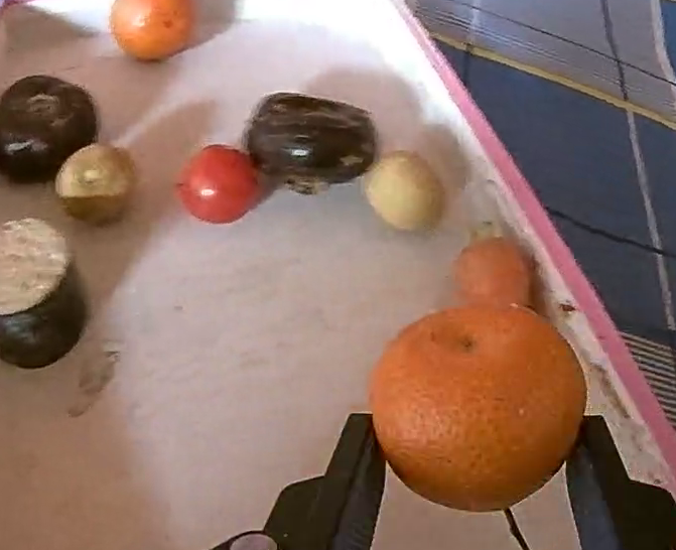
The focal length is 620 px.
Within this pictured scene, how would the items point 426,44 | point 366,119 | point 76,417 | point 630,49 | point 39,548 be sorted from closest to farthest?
point 39,548 → point 76,417 → point 366,119 → point 426,44 → point 630,49

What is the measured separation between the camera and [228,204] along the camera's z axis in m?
0.197

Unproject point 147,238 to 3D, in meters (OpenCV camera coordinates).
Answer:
(-0.065, -0.012, 0.202)

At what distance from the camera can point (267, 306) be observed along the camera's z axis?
192 mm

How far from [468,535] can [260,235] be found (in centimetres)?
11.6

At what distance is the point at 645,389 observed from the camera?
0.518 ft

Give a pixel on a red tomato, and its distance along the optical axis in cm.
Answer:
(217, 183), 19.4 cm

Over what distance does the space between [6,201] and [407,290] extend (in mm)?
149

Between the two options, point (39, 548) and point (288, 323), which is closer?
point (39, 548)

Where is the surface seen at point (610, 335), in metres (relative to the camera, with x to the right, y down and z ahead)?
(0.079, 0.018, 0.169)

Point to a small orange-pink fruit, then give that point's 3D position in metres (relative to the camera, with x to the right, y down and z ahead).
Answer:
(494, 274), at (0.048, 0.000, 0.188)

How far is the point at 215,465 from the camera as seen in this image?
0.526 ft

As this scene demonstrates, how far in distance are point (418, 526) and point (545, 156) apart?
18.0cm

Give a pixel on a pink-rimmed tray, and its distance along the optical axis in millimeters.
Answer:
[237,373], 177 millimeters

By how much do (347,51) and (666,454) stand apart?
0.727 ft

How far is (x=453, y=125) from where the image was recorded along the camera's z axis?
0.230 metres

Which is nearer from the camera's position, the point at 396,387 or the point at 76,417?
the point at 396,387

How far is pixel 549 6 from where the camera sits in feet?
1.187

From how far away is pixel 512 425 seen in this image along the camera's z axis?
91mm

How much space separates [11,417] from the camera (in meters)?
0.159
